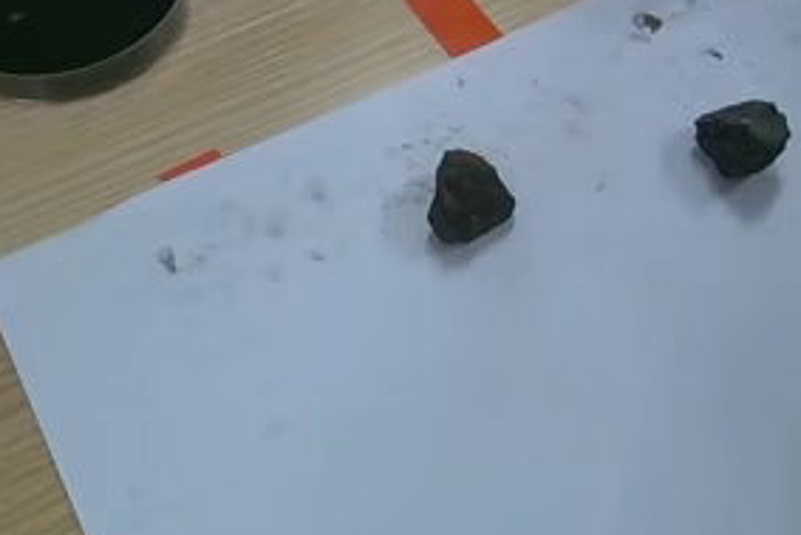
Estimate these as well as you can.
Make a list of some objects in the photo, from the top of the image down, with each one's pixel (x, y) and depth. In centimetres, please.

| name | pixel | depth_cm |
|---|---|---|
| dark grey rock | [740, 140] | 32.3 |
| dark grey rock | [471, 199] | 31.6 |

